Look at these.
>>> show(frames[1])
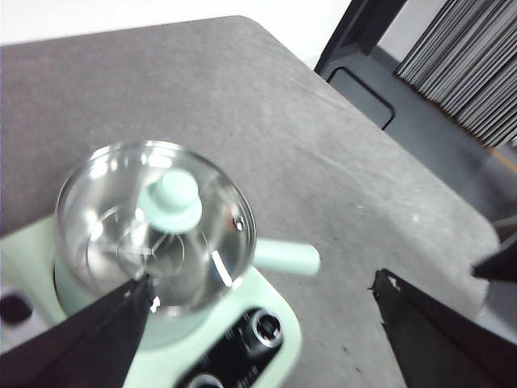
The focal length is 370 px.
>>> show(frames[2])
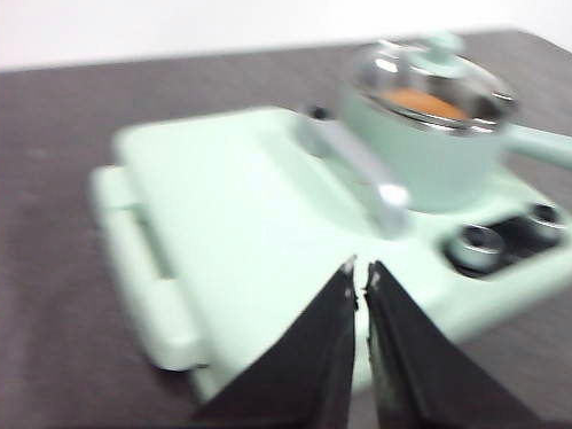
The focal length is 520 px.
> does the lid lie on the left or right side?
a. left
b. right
b.
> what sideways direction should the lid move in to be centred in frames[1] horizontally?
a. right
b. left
a.
